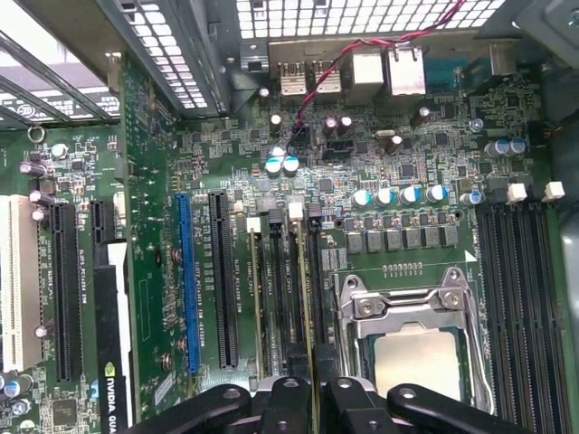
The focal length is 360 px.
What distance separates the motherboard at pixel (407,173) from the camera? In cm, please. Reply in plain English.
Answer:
The z-distance from the camera to the motherboard at pixel (407,173) is 19.6 cm.
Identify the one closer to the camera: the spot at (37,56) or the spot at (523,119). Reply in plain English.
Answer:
Between the spot at (37,56) and the spot at (523,119), the one closer to the camera is the spot at (37,56).
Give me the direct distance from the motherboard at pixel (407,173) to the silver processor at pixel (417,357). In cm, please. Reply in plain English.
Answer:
Taking depth into account, the motherboard at pixel (407,173) and the silver processor at pixel (417,357) are 9.8 cm apart.
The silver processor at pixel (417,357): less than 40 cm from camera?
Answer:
Yes.
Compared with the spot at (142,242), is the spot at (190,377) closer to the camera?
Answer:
No.
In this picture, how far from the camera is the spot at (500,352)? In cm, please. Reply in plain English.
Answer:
The spot at (500,352) appears at a camera distance of 19.0 cm.
